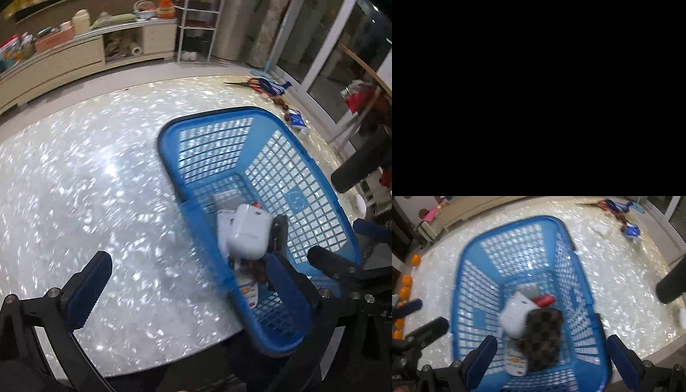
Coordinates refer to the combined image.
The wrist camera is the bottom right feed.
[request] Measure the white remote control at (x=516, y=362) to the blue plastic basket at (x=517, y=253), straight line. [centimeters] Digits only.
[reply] 22.7
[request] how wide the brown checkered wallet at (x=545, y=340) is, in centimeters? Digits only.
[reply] 7.1
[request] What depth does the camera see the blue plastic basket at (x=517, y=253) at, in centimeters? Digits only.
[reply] 26.2
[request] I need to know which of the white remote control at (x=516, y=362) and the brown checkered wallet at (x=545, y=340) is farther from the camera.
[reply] white remote control
